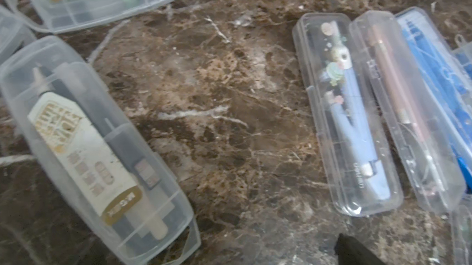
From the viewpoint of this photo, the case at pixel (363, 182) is 15.1 centimeters away.
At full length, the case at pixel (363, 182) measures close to 13.7 centimeters.
